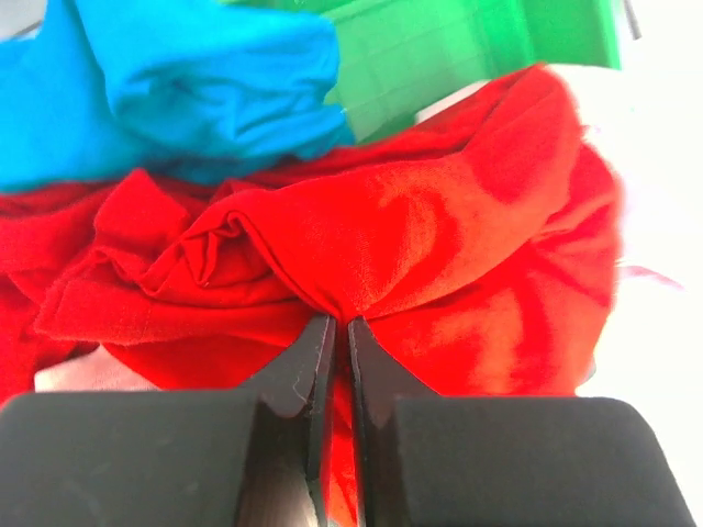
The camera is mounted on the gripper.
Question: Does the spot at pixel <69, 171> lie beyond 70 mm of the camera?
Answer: yes

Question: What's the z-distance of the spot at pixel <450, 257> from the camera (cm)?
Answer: 14.7 cm

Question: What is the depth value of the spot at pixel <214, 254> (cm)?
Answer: 13.8 cm

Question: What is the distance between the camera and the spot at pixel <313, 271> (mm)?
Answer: 130 mm

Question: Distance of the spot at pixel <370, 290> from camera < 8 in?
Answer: yes

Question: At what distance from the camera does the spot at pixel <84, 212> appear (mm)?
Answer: 153 mm

